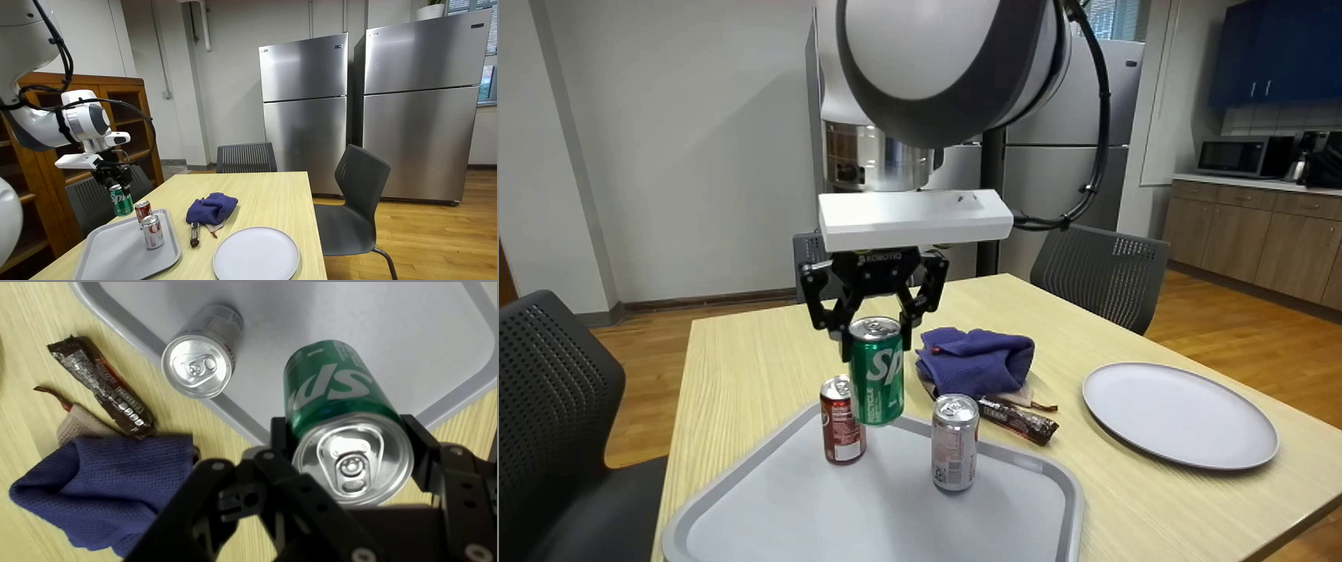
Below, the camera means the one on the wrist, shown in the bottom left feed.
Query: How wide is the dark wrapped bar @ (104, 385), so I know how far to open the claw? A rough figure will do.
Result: 3 cm.
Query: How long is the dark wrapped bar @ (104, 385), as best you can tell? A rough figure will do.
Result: 13 cm.
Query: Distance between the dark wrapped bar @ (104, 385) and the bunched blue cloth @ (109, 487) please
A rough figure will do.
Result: 12 cm.
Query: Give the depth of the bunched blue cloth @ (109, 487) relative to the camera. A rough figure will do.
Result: 37 cm.
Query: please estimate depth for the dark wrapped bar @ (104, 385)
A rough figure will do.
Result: 34 cm.
